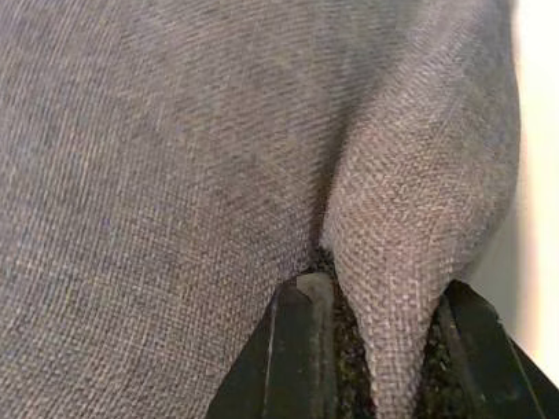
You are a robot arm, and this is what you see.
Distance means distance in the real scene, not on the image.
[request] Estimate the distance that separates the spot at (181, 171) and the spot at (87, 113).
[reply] The distance is about 18 millimetres.
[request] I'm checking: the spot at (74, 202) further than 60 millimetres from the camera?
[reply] Yes.
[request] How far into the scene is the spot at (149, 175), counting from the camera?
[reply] Close to 96 millimetres.
